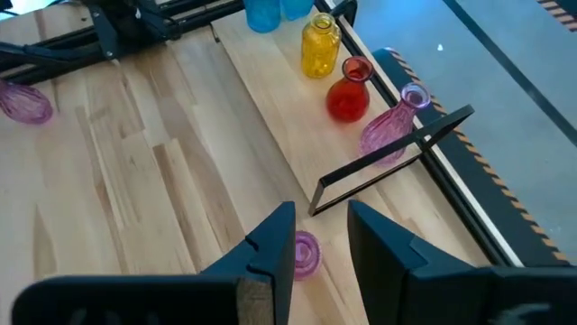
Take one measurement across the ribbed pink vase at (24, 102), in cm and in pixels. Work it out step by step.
Actual size ≈ 5.9 cm
Endpoints: (20, 121), (28, 87)
Size in pixels = √((28 - 20)² + (121 - 87)²) = 35 px
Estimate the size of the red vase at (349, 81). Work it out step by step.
Actual size ≈ 10.2 cm
Endpoints: (345, 122), (352, 56)
Size in pixels = √((352 - 345)² + (122 - 56)²) = 66 px
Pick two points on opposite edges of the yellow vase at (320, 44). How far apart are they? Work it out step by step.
Actual size ≈ 5.7 cm
Endpoints: (302, 44), (339, 46)
Size in pixels = √((339 - 302)² + (46 - 44)²) = 37 px
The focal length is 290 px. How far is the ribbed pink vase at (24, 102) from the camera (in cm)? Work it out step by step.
Distance from the camera = focal length · actual size / size in pixels = 290 · 5.9 / 35 = 48.9 cm
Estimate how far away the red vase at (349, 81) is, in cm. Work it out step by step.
Distance from the camera = focal length · actual size / size in pixels = 290 · 10.2 / 66 = 44.8 cm
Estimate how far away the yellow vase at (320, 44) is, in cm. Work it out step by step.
Distance from the camera = focal length · actual size / size in pixels = 290 · 5.7 / 37 = 44.7 cm
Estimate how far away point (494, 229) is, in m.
0.454
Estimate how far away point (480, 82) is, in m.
1.622
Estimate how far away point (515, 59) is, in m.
1.683
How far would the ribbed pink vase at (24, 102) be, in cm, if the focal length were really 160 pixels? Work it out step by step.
Distance from the camera = focal length · actual size / size in pixels = 160 · 5.9 / 35 = 27.0 cm
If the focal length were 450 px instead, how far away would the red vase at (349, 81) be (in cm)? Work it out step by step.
Distance from the camera = focal length · actual size / size in pixels = 450 · 10.2 / 66 = 69.5 cm
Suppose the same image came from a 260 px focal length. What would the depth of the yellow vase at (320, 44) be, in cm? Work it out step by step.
Distance from the camera = focal length · actual size / size in pixels = 260 · 5.7 / 37 = 40.1 cm
